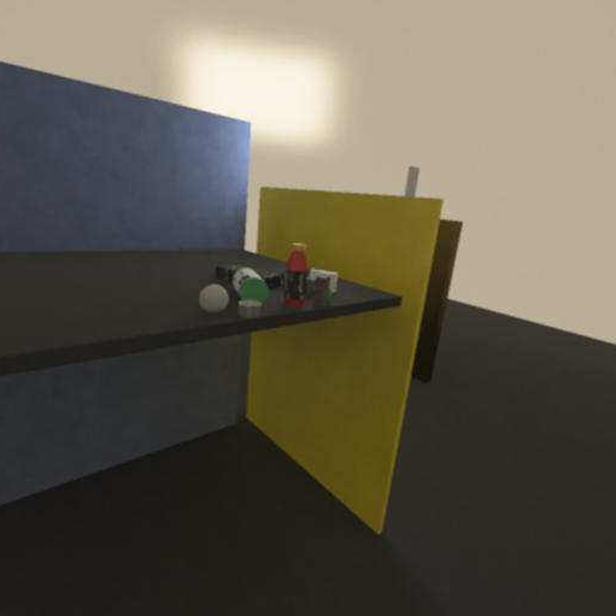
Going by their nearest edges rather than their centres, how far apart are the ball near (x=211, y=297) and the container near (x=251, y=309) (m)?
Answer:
0.021
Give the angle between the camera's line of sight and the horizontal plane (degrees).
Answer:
16
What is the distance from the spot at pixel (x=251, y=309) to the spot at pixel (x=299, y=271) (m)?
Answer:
0.160
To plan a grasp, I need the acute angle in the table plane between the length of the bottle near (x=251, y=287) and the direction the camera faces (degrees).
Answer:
20
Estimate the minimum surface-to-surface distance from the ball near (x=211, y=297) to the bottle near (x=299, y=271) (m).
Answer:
0.152
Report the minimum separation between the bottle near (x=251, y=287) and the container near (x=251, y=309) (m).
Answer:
0.035
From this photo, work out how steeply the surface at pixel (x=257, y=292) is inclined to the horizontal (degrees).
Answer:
90
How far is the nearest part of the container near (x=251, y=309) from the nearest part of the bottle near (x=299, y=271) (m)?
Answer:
0.099
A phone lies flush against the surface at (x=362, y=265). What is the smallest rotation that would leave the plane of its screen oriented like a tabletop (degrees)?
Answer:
90
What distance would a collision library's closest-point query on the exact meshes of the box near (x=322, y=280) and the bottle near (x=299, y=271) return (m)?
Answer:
0.022
